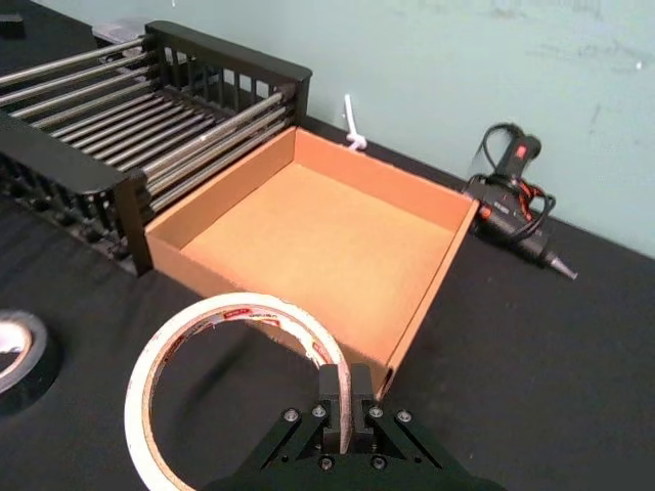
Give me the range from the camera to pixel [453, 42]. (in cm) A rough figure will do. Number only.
39
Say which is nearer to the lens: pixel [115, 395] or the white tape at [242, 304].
white tape at [242, 304]
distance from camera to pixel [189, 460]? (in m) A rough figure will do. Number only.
0.22
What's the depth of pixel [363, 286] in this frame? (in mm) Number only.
320
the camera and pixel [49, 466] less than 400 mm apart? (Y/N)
Y
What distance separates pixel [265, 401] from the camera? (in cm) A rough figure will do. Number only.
25
